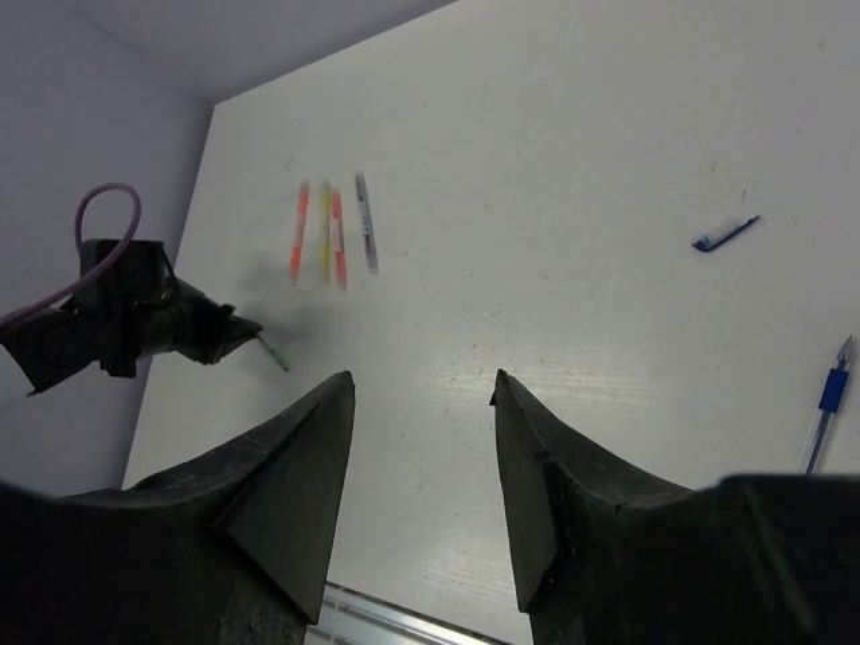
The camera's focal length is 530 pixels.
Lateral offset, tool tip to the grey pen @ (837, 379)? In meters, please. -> right 0.269
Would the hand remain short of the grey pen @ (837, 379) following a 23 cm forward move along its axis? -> no
